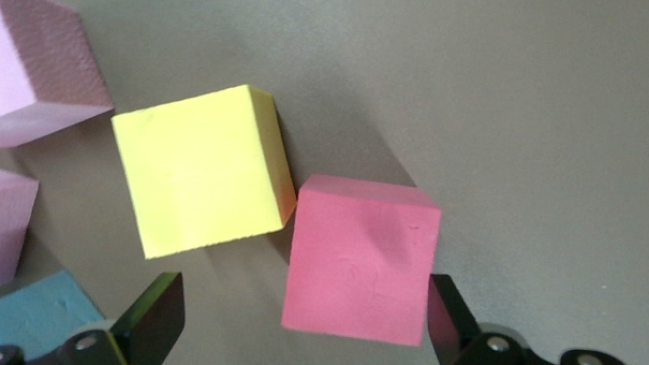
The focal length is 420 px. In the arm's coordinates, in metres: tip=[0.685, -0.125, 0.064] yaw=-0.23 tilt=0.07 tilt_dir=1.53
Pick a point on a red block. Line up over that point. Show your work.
Red block: at (360, 259)
Where the gripper would land: (307, 288)
Error right in the image ≈ 0.023 m
Error up in the image ≈ 0.013 m
Image right, in the arm's axes = (cos(yaw), sin(yaw)) = (cos(-0.23), sin(-0.23)) = (0.974, -0.228)
Image up, in the arm's axes = (-sin(yaw), cos(yaw)) = (0.228, 0.974)
Move = error right × image right + error up × image up = 0.023 × (0.974, -0.228) + 0.013 × (0.228, 0.974) = (0.025, 0.007) m
Target = tip + move = (0.685, -0.125) + (0.025, 0.007) = (0.710, -0.118) m
Distance to move = √(0.025² + 0.007²) = 0.026 m
Already lined up (within 0.02 m)? 0.026 ≥ 0.02, so no
